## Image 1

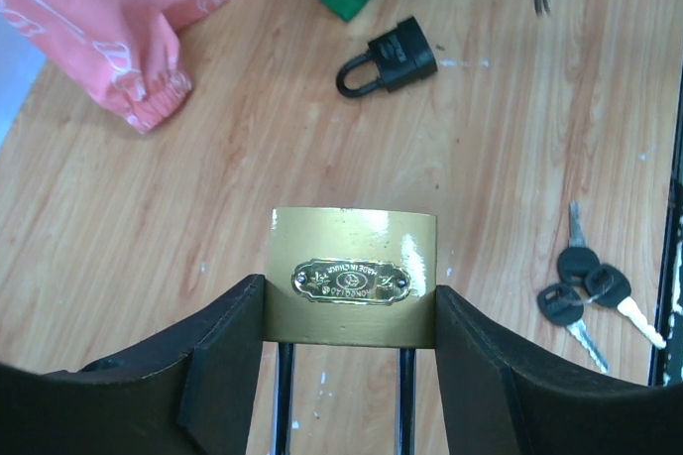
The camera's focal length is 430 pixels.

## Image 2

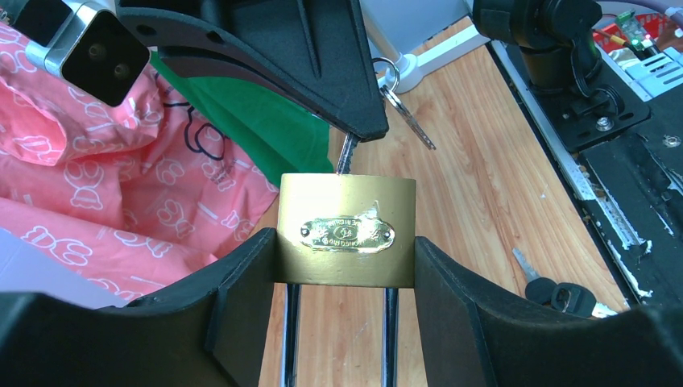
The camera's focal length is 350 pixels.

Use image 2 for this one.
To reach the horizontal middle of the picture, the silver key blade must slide left.
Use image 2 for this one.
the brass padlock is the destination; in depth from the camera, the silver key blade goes closer
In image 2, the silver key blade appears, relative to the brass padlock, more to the right.
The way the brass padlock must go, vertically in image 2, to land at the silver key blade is down.
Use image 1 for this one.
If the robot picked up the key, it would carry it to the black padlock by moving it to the left in the frame.
